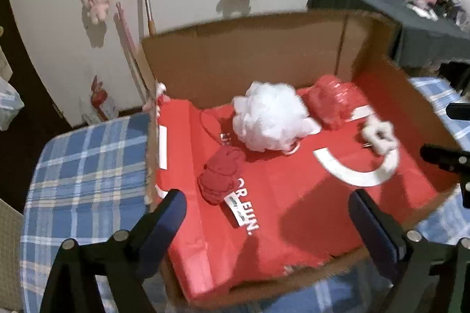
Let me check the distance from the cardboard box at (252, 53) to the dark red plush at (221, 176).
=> 6.5 inches
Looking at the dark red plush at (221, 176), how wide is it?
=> 1.7 inches
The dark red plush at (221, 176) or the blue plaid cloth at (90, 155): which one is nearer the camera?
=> the dark red plush
